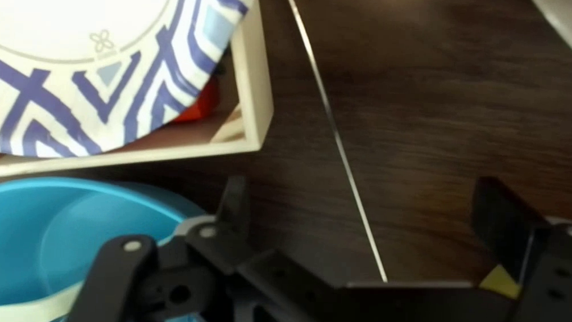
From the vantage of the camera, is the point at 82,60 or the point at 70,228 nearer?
the point at 82,60

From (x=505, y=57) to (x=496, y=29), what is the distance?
14 millimetres

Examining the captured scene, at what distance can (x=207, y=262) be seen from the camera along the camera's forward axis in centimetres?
10.7

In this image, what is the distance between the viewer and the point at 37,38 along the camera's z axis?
0.485 feet

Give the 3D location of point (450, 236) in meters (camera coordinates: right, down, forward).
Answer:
(0.090, 0.041, 0.233)

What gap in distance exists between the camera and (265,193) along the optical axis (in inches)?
9.08

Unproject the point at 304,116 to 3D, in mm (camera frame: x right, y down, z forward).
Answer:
(9, -23, 213)

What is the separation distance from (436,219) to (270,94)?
0.114 meters

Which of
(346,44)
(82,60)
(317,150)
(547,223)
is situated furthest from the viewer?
(317,150)

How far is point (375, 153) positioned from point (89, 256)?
16.9 cm

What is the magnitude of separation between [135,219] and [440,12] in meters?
0.190

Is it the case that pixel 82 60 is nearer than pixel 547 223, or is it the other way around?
pixel 547 223

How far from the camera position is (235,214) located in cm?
12.8

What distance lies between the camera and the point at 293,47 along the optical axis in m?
0.201

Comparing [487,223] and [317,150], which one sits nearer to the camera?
[487,223]

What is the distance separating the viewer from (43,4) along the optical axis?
14.5 cm

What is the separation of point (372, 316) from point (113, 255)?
63 mm

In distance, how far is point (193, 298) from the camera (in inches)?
4.55

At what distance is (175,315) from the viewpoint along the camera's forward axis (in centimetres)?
11.8

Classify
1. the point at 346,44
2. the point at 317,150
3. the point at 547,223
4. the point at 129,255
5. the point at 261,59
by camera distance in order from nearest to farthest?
1. the point at 129,255
2. the point at 547,223
3. the point at 261,59
4. the point at 346,44
5. the point at 317,150

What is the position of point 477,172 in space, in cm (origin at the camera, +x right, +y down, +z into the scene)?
(10.0, 0.6, 21.9)

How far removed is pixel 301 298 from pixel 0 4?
14.7cm

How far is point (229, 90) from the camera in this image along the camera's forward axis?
0.184 metres
